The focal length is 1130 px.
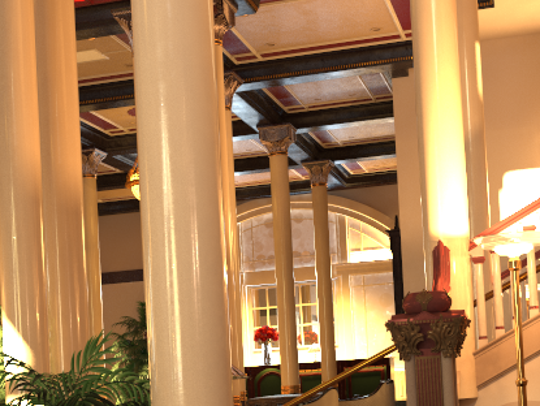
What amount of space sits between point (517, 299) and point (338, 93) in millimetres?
13514

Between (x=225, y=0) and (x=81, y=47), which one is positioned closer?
(x=225, y=0)

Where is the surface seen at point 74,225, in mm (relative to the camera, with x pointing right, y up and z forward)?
(-1620, -198, 9478)

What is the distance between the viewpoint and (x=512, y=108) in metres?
18.6

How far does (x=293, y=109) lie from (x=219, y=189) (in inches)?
686

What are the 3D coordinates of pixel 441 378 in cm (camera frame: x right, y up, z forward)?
(106, -106, 680)

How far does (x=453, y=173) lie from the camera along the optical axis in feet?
28.7

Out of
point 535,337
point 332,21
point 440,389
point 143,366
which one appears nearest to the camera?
point 440,389

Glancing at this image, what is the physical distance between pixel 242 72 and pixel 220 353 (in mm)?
14315

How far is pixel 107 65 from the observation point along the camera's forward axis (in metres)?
18.2

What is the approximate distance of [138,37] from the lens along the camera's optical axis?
16.1 feet

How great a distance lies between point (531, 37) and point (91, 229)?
30.2ft

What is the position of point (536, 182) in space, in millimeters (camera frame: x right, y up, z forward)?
(4263, 289, 18337)

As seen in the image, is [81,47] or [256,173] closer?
[81,47]

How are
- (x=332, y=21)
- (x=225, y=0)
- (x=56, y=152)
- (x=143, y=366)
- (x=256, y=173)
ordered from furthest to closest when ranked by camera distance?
(x=256, y=173), (x=332, y=21), (x=225, y=0), (x=143, y=366), (x=56, y=152)

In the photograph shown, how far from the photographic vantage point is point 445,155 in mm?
8758

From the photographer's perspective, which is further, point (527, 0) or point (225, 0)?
point (527, 0)

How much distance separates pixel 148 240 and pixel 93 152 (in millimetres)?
18204

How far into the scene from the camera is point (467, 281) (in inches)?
341

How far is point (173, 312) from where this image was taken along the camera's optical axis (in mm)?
4650

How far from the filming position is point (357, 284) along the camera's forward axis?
30.0 meters

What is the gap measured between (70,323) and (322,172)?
16792 millimetres

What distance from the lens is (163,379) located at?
464 cm
